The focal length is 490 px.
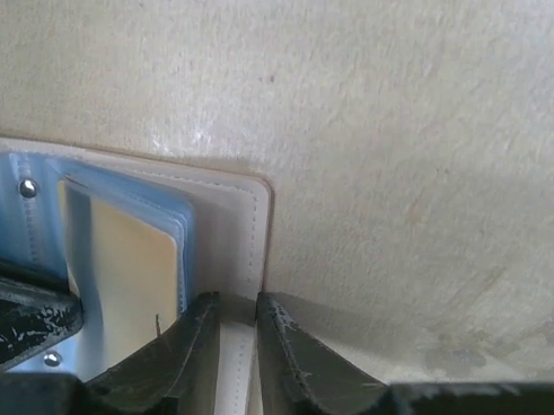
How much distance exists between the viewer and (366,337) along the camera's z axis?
14.7cm

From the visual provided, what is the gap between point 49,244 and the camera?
16.1 cm

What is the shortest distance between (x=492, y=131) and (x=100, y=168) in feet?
0.355

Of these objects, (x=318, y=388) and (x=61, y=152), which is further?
(x=61, y=152)

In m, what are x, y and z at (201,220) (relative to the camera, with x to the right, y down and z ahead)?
(-0.023, 0.004, 0.145)

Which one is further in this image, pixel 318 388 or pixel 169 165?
pixel 169 165

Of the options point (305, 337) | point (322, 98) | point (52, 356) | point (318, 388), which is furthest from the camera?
point (52, 356)

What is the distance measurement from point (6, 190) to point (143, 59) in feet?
0.227

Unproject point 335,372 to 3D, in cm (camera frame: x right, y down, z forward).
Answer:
(1.0, 2.8, 8.4)

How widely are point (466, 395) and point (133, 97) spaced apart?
0.406 feet

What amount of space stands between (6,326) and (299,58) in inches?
4.53

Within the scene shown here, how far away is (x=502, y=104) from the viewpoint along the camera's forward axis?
114mm

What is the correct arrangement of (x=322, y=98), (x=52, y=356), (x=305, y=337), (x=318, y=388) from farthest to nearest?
(x=52, y=356) > (x=322, y=98) > (x=305, y=337) > (x=318, y=388)

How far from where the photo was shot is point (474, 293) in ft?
0.437

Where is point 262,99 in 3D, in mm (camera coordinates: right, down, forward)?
(-4, -28, 127)

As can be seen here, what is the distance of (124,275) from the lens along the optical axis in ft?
0.511

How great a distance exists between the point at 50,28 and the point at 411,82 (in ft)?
0.324

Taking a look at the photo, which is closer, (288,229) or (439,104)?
(439,104)

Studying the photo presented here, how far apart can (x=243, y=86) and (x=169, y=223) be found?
46 millimetres

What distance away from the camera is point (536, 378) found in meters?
0.138

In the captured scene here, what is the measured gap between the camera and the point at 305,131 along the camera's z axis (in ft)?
0.419

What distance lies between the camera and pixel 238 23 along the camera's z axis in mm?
121

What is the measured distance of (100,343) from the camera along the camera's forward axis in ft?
0.557
